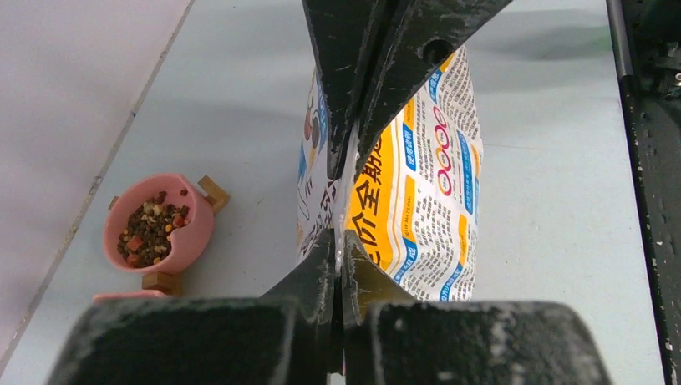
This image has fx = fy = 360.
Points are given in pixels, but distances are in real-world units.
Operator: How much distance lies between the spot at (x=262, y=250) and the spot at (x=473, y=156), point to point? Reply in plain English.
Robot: It comes to 28.1 centimetres.
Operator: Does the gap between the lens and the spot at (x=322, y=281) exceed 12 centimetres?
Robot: nope
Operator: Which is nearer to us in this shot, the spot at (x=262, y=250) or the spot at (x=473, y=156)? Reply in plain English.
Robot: The spot at (x=473, y=156), by the look of it.
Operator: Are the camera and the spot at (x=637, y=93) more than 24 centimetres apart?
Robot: yep
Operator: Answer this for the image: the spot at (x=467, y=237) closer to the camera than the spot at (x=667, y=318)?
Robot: yep
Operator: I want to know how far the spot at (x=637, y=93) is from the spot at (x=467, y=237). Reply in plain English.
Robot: Around 36.3 centimetres.
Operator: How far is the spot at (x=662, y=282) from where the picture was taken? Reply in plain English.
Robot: Roughly 33.4 centimetres from the viewpoint.
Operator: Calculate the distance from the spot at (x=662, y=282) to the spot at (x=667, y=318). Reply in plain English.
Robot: 3.3 centimetres or so.
